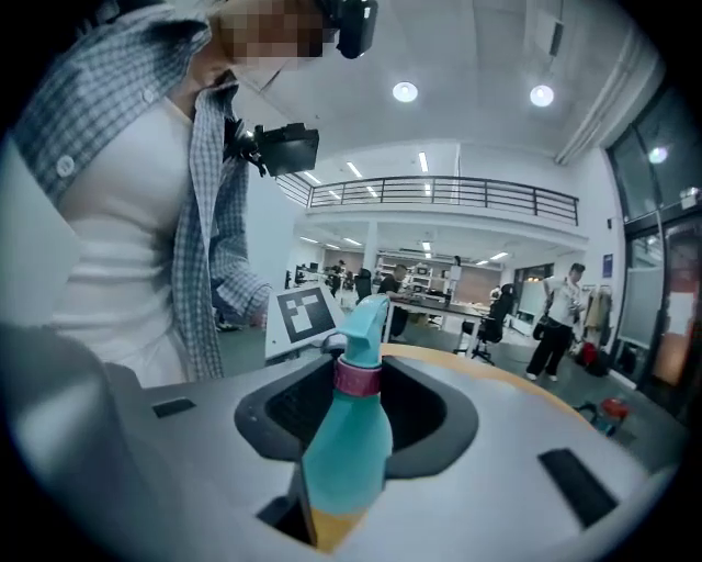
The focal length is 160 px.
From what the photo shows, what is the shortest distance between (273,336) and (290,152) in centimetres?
29.0

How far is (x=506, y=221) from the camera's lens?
279.5cm

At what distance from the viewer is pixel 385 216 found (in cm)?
409.0

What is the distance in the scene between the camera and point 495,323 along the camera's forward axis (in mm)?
1877

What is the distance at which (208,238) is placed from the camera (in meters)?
0.165

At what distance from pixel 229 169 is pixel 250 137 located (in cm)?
6.9

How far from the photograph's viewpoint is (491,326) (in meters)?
1.902

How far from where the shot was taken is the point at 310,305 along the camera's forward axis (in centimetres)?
18.0

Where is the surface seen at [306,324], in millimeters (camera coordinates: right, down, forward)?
(-51, 49, 167)

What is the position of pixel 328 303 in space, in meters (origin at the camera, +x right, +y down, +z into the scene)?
(-0.031, 0.030, 0.192)

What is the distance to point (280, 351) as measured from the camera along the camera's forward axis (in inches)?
5.52

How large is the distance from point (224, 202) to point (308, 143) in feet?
0.628

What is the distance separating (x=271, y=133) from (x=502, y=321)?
2.912 meters

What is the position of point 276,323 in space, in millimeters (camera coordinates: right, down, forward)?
(-78, 45, 153)

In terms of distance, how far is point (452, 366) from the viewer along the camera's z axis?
563 mm

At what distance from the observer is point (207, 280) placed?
6.94 inches
